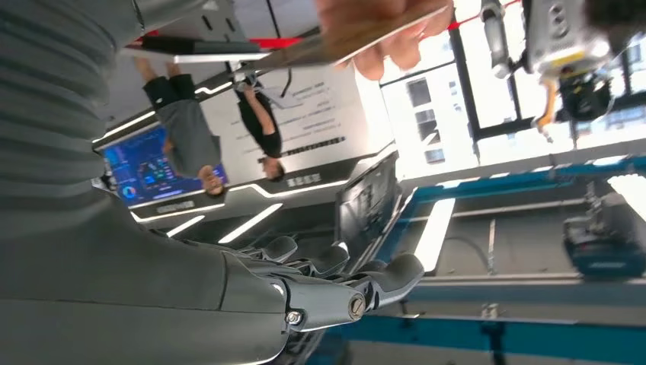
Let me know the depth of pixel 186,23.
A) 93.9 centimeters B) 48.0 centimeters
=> A) 93.9 centimeters
